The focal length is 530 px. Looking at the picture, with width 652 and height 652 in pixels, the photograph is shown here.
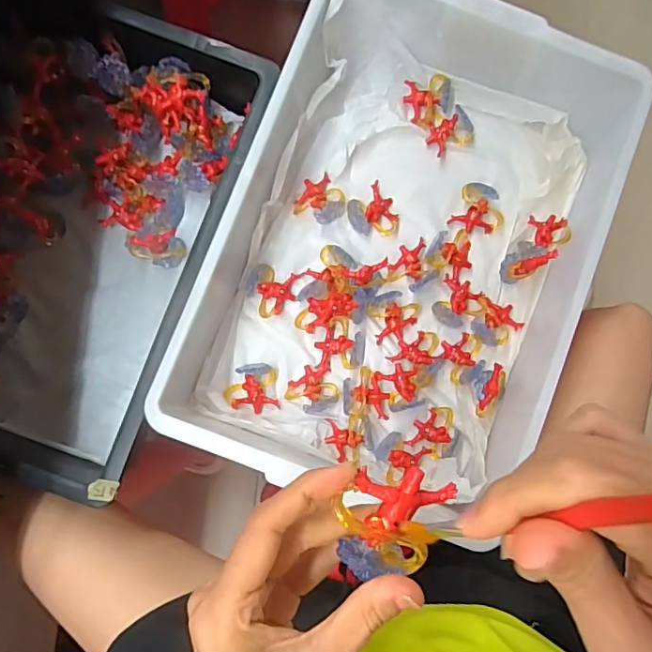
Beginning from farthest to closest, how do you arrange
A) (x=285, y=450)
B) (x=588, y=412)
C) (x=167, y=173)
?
(x=167, y=173), (x=285, y=450), (x=588, y=412)

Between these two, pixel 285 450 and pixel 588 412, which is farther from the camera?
pixel 285 450

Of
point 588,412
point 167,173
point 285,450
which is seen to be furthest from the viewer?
point 167,173

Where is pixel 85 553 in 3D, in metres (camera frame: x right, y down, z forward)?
(-0.234, 0.224, 0.519)

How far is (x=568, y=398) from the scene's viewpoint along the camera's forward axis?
1.762 ft

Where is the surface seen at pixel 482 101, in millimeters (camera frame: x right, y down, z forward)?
(181, -254, 621)

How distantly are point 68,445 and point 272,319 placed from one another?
0.25 m

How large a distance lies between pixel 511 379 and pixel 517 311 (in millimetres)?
79

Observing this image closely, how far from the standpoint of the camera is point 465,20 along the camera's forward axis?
1.837ft

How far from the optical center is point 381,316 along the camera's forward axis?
0.59 m

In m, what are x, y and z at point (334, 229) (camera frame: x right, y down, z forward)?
(0.011, -0.107, 0.612)

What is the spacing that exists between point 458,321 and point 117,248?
380mm

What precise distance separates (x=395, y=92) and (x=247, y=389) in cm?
38.1

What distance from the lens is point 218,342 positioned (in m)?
0.57

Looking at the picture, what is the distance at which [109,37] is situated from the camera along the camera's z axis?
58.9cm

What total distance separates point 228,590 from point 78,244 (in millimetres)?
510

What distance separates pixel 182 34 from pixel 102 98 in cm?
11.2

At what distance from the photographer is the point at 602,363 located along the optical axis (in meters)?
0.54

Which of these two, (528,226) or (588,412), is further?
(528,226)

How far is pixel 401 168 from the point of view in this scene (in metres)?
0.63

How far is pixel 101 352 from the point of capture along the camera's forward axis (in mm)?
583

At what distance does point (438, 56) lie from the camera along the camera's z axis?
0.60 metres
